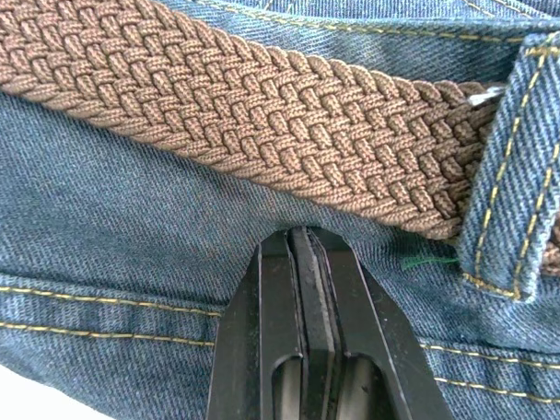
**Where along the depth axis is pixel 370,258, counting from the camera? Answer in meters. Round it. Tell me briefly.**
The depth is 0.09 m.

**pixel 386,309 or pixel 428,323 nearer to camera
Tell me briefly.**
Pixel 386,309.

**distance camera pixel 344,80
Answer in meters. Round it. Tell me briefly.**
Close to 0.08 m.

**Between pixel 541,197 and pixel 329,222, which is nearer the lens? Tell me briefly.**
Pretty sure it's pixel 541,197.

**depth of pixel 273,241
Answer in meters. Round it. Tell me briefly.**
Roughly 0.08 m from the viewpoint.

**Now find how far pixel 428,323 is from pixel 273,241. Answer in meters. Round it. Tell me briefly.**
Somewhere around 0.05 m.

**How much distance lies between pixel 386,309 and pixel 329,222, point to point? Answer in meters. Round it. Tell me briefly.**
It comes to 0.03 m.

